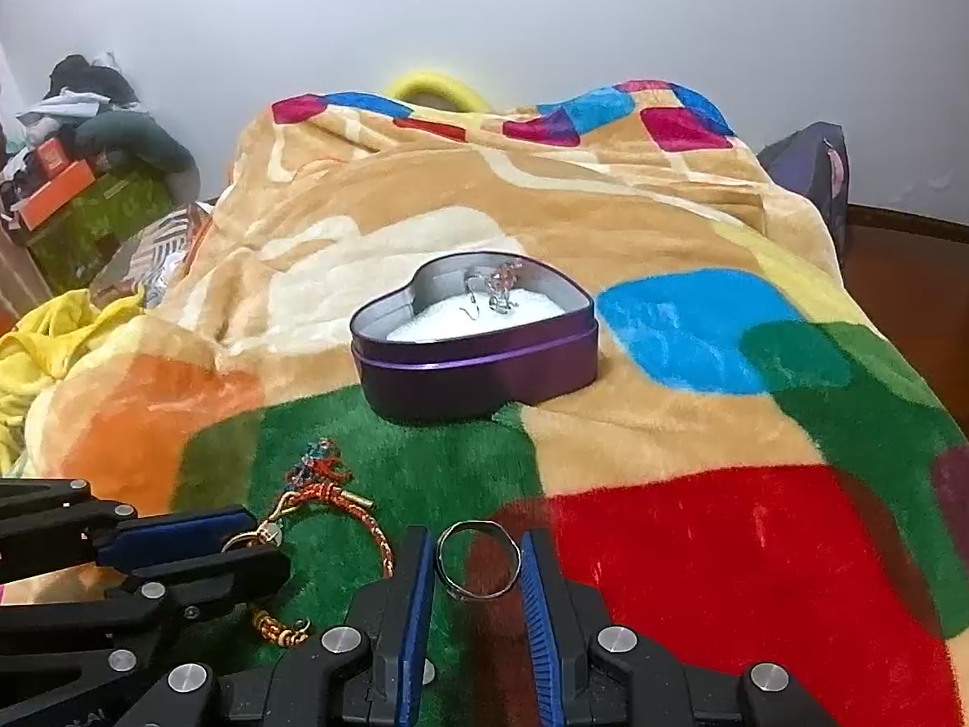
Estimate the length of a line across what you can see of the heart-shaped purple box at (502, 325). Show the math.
True span ≈ 9.8 cm
Opposite edges: (356, 363), (592, 303)
Apparent span = √((592 - 356)² + (363 - 303)²) = 244 px
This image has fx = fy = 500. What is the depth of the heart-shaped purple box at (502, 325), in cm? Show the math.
Distance = focal length · true span / apparent span = 500 · 9.8 / 244 = 20.1 cm
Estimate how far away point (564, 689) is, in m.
0.070
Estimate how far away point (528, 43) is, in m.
1.095
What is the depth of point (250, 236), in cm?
39.9
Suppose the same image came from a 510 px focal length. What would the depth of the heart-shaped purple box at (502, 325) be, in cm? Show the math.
Distance = focal length · true span / apparent span = 510 · 9.8 / 244 = 20.5 cm
